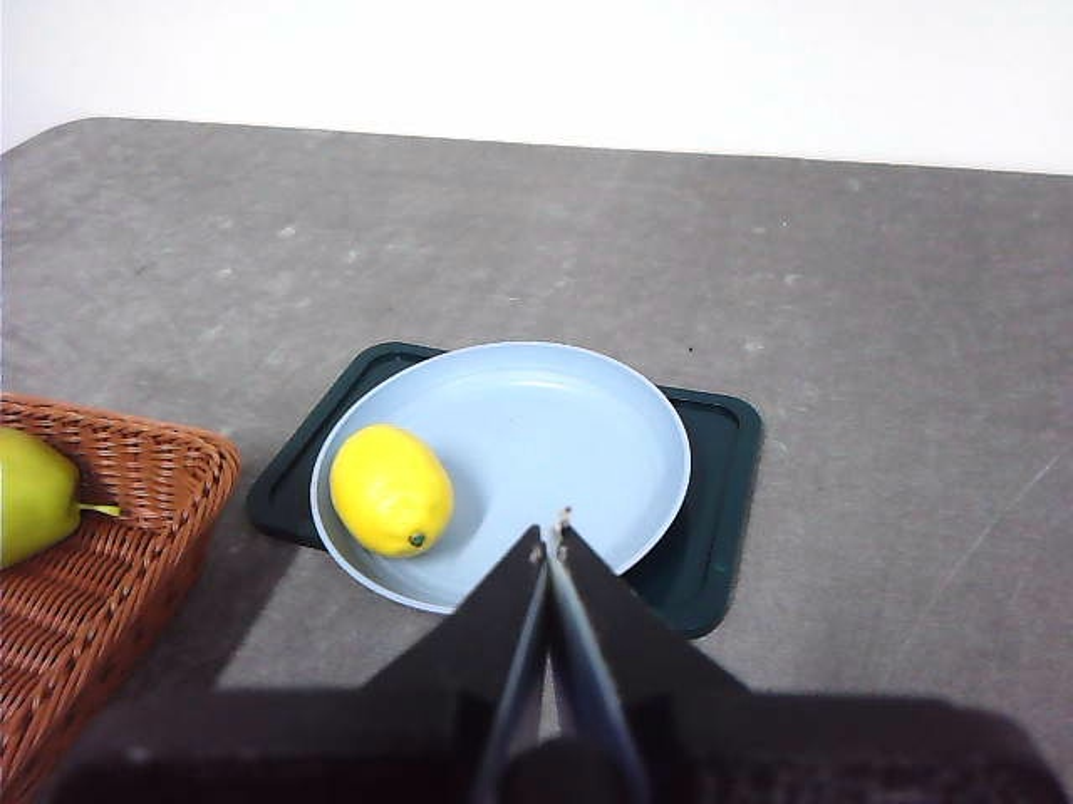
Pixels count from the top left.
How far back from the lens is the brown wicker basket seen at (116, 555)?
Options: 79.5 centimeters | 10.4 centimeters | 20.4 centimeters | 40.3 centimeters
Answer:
40.3 centimeters
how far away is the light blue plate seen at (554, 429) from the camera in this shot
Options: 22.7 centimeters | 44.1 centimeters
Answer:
44.1 centimeters
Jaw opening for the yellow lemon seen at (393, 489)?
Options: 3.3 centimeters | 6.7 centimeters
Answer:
6.7 centimeters
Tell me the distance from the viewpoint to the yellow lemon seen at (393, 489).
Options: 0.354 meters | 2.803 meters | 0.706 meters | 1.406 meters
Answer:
0.354 meters
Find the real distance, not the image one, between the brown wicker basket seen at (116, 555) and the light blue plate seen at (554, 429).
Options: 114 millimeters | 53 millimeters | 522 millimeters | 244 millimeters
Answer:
244 millimeters
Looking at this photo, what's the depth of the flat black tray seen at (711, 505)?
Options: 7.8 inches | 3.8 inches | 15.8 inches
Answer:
15.8 inches
